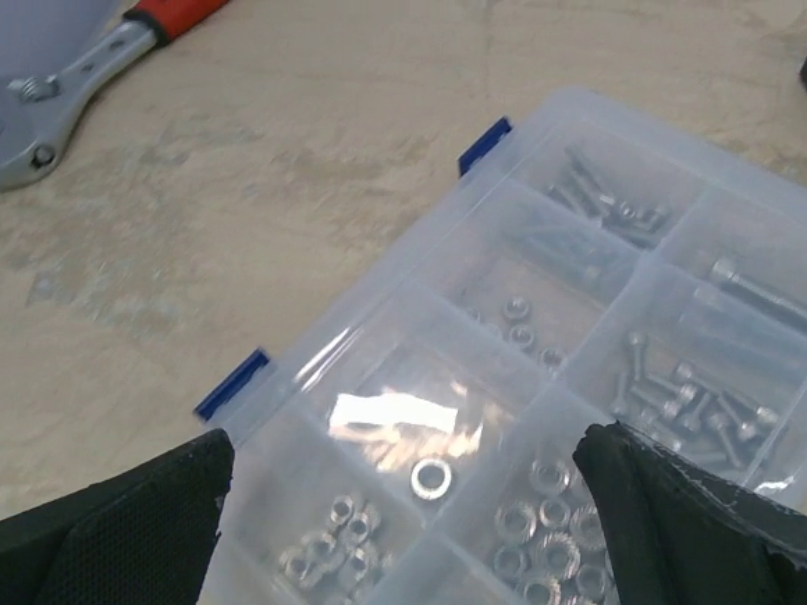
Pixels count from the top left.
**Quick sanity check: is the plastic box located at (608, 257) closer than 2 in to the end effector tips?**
no

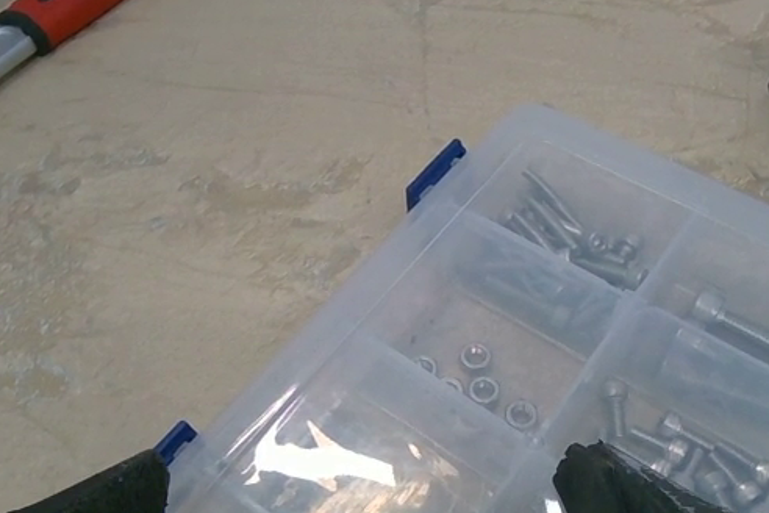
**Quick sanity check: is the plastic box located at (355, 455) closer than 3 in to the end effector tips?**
yes

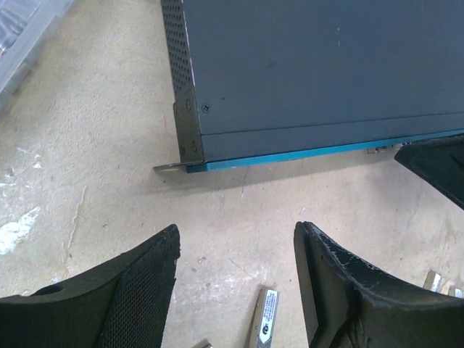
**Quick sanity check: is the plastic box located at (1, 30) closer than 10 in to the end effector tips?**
yes

